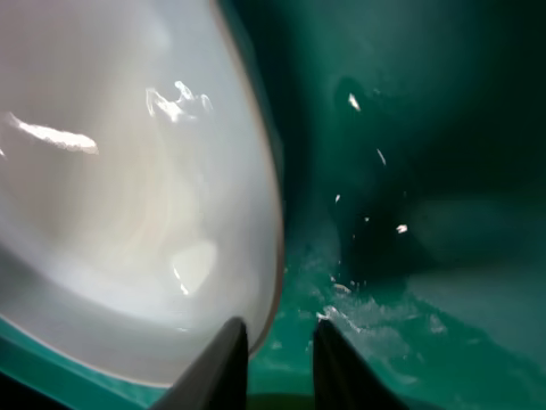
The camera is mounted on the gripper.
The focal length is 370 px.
Camera distance of the spot at <49, 92>? Use centimeters.
=> 10.5 centimetres
need distance the spot at <49, 92> to the spot at <340, 318>
Use centimeters.
=> 10.7 centimetres
Okay, the spot at <419, 186> versus the spot at <192, 220>: which one's closer to the camera?
=> the spot at <419, 186>
